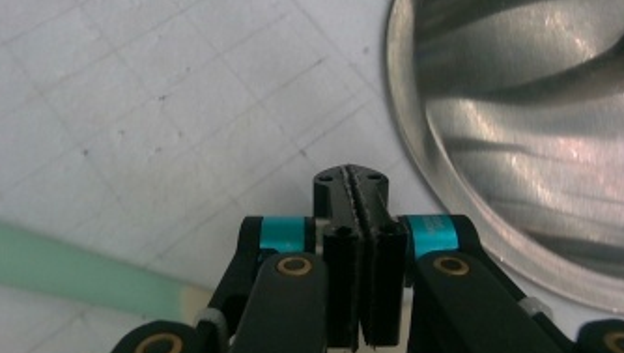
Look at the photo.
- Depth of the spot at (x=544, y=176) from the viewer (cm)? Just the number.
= 11.9
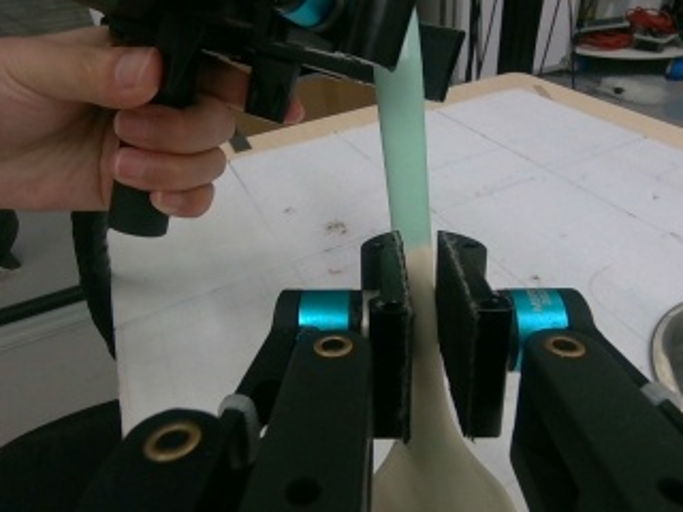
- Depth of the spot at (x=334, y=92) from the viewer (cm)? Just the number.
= 194.4
